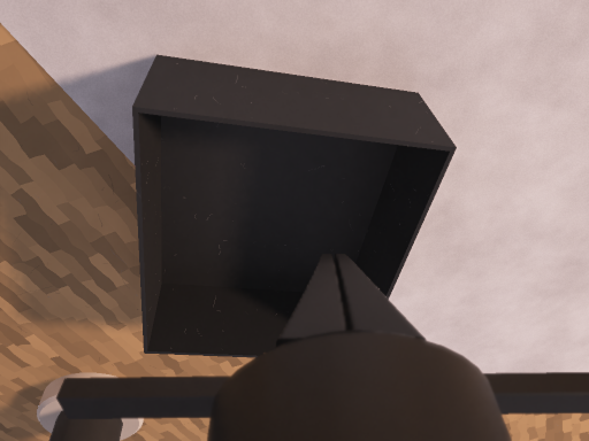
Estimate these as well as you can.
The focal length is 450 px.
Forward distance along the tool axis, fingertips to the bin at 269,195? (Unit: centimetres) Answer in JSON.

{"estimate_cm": 12.9}

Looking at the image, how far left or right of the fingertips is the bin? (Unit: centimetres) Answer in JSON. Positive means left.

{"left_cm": 2.7}

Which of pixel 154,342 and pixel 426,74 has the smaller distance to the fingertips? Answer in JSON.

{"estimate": "pixel 426,74"}

